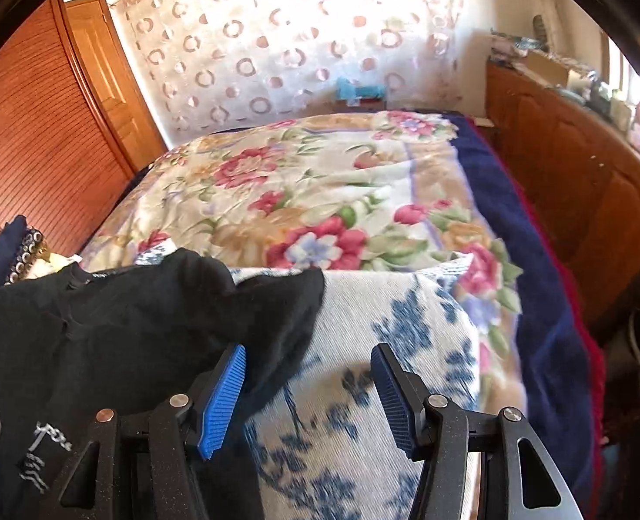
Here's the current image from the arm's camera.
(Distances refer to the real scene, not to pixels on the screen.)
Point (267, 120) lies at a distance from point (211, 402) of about 187.0 cm.
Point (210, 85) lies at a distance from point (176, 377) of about 192.3 cm.
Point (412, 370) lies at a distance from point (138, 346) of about 13.1 cm.
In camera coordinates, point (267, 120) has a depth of 162.6 cm.
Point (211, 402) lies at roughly 6.6 cm from the camera.
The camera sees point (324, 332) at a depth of 10.1 cm.
